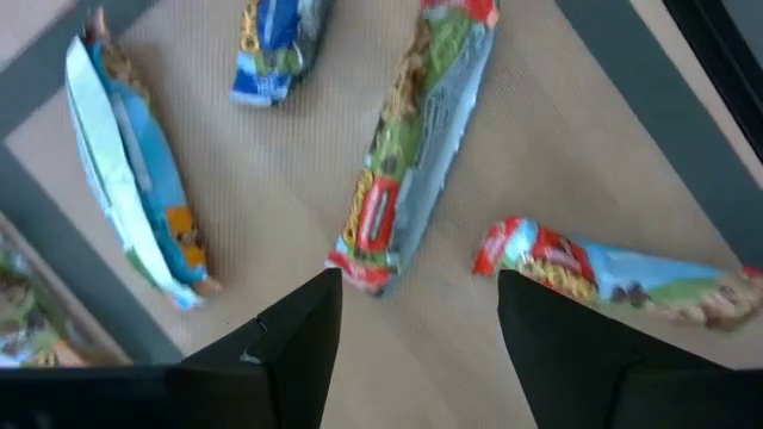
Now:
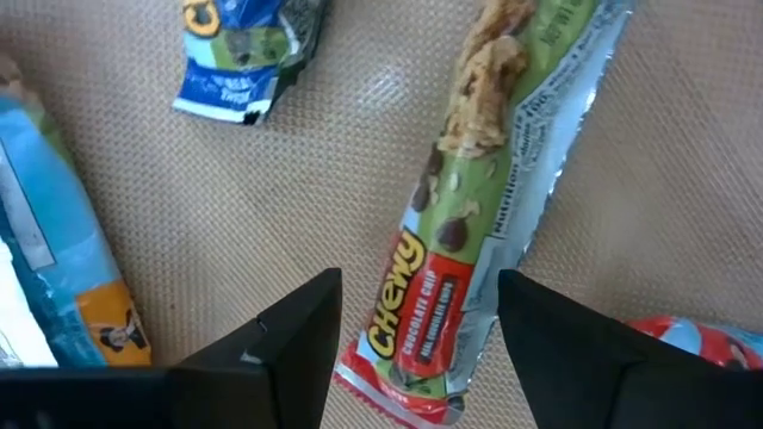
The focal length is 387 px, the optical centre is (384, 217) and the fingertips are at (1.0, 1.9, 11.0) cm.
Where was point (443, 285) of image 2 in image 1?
[383, 195]
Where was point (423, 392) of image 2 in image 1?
[373, 262]
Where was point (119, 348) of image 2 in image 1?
[187, 245]
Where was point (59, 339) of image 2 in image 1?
[156, 233]
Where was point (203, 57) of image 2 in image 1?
[248, 67]
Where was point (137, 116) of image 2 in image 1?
[206, 103]
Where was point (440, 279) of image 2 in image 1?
[381, 192]
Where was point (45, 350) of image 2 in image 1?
[151, 239]
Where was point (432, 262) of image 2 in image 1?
[377, 183]
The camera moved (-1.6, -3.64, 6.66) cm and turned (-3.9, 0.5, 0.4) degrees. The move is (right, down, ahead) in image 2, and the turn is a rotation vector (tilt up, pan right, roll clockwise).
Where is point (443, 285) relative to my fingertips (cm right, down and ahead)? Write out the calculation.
Same point in image 1: (383, 195)
Lens distortion: small
With the camera's turn undone = (383, 195) rotated by (3.9, -0.5, -0.4) degrees = (379, 168)
Parallax in y = 168 - 285 = -117 px
Pixels from centre = 168 - 217 = -49 px
Depth = (focal length * move down - pixels from centre * move ahead) / parallax = (387 * (-3.64) - (-49) * 6.66) / (-117) = (-1408.68 - (-326.34)) / (-117) = -1082.34 / (-117) = 9.3 cm
Right of the camera = (x - centre x) * depth / focal length = (443 - 384) * 9.3 / 387 = 1.4 cm
Down from the camera = (y - centre y) * depth / focal length = (285 - 217) * 9.3 / 387 = 1.6 cm
Offset = (right, down, depth) - fingertips = (1.4, 1.6, 9.3) - (1.0, 1.9, 11.0) = (0.4, -0.3, -1.7) cm
Between the fingers? yes
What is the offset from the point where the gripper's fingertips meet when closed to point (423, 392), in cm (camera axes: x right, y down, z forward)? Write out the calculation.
Same point in image 1: (373, 262)
Lens distortion: small
With the camera's turn undone = (373, 262) rotated by (3.9, -0.5, -0.4) degrees = (370, 236)
Parallax in y = 236 - 392 = -156 px
Pixels from centre = 236 - 217 = 19 px
Depth = (focal length * move down - pixels from centre * move ahead) / parallax = (387 * (-3.64) - 19 * 6.66) / (-156) = (-1408.68 - 126.54) / (-156) = -1535.22 / (-156) = 9.8 cm
Right of the camera = (x - centre x) * depth / focal length = (423 - 384) * 9.8 / 387 = 1.0 cm
Down from the camera = (y - centre y) * depth / focal length = (392 - 217) * 9.8 / 387 = 4.4 cm
Offset = (right, down, depth) - fingertips = (1.0, 4.4, 9.8) - (1.0, 1.9, 11.0) = (0.0, 2.5, -1.2) cm
Between the fingers? no
